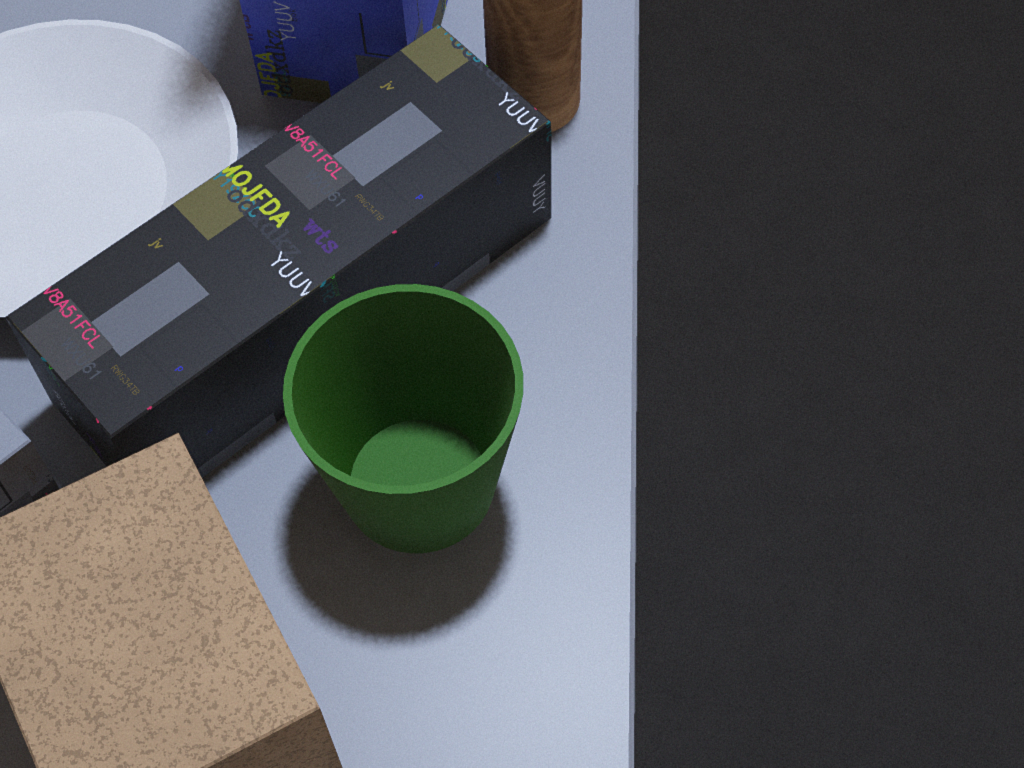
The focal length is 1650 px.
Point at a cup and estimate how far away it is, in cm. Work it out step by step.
Pixel: (407, 411)
Edges: (341, 302), (488, 508)
Size in pixels = √((488 − 341)² + (508 − 302)²) = 253 px
Physical size ≈ 9.4 cm
Distance = focal length × physical size ÷ size in pixels = 1650 × 9.4 ÷ 253 = 61.3 cm
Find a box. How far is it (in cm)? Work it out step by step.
Pixel: (289, 253)
Edges: (68, 421), (533, 107)
Size in pixels = √((533 − 68)² + (421 − 107)²) = 561 px
Physical size ≈ 21.5 cm
Distance = focal length × physical size ÷ size in pixels = 1650 × 21.5 ÷ 561 = 63.2 cm
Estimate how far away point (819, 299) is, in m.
1.75
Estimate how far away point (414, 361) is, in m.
0.62
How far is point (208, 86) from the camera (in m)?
0.70
